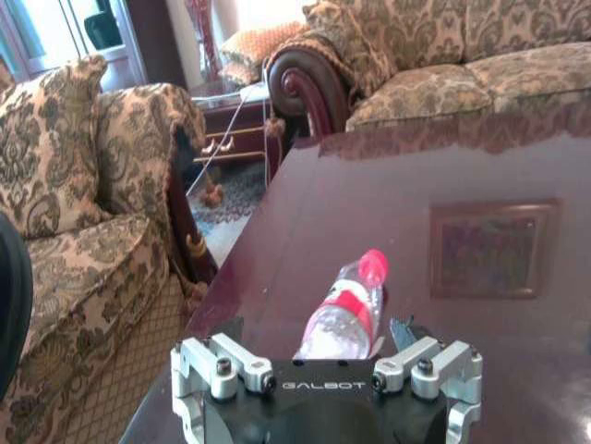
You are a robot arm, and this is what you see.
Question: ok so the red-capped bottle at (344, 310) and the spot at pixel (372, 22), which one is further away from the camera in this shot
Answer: The farther one is the spot at pixel (372, 22).

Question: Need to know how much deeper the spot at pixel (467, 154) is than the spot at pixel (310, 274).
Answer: 0.188 m farther.

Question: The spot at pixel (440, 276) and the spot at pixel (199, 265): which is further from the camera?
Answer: The spot at pixel (199, 265) is deeper.

